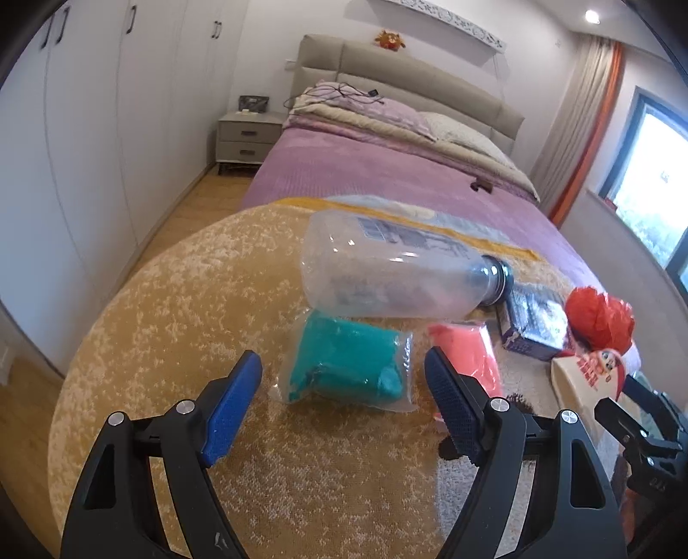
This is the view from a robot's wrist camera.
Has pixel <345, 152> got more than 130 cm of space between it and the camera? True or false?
False
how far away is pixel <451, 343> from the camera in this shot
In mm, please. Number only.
144
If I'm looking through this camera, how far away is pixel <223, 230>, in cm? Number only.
19.4
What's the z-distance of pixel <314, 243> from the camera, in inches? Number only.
5.2
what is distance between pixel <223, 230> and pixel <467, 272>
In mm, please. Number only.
183
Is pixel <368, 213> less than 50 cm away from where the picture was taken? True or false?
True
